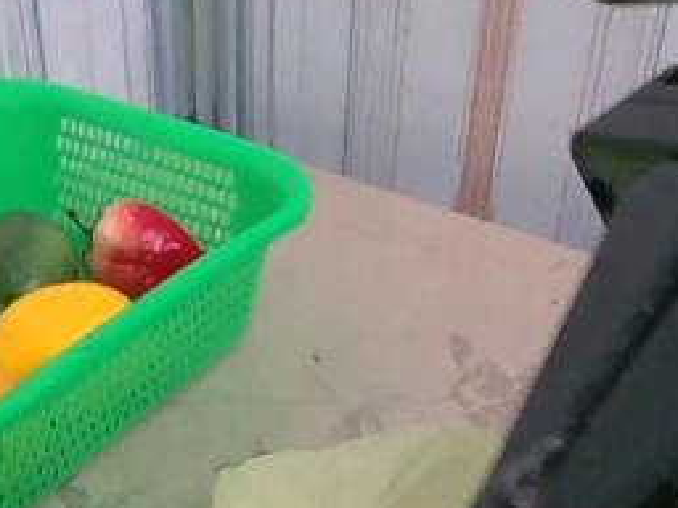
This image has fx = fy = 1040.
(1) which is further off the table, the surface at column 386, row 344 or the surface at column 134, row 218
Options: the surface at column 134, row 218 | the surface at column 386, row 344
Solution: the surface at column 134, row 218
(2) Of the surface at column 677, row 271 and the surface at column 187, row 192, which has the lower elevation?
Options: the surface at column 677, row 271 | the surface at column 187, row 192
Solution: the surface at column 187, row 192
